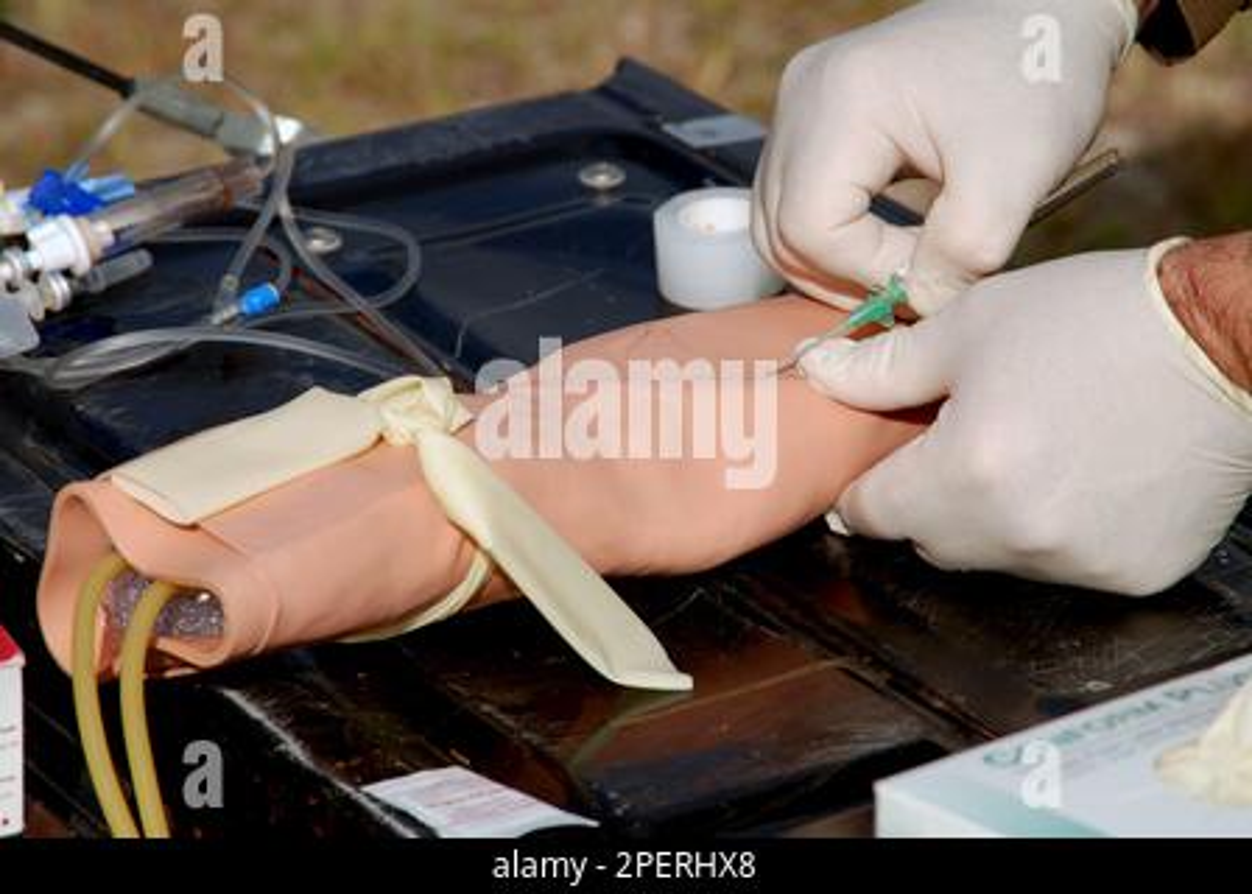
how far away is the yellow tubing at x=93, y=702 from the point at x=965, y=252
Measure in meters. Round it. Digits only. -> 0.5
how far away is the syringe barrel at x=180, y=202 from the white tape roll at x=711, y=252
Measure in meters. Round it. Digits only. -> 0.3
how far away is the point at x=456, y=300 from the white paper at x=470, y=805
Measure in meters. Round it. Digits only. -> 0.4
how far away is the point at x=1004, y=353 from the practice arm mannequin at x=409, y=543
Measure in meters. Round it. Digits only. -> 0.3
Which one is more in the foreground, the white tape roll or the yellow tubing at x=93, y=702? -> yellow tubing
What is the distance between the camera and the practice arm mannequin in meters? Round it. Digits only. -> 1.4
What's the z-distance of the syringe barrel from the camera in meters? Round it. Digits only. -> 1.8
